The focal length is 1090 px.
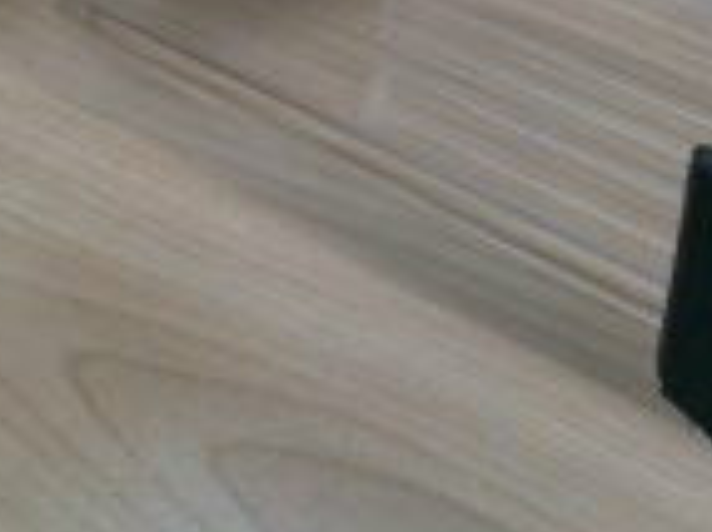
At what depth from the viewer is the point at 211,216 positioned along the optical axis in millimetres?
197

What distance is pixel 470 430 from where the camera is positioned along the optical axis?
178 mm

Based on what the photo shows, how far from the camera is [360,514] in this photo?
169 mm

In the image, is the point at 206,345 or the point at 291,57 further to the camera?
the point at 291,57

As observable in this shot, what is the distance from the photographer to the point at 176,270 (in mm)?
189

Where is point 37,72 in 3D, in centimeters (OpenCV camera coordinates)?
(-6.6, -4.0, 21.4)

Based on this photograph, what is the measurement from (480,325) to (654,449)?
0.105 ft

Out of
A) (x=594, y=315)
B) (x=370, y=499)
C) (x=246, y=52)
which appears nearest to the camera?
(x=370, y=499)

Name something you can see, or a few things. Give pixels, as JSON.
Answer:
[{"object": "clear tray", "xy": [619, 12]}]

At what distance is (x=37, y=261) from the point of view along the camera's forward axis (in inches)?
7.41

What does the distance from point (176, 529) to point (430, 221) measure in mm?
71

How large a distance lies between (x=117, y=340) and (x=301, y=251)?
0.04 meters

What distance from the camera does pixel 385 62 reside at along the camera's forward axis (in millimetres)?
221

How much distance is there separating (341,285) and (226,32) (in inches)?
2.57

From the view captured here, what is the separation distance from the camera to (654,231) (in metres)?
0.20

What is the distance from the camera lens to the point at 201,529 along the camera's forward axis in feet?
0.54

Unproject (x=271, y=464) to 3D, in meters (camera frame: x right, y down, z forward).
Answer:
(-0.014, 0.030, 0.172)

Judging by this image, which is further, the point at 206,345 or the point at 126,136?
the point at 126,136
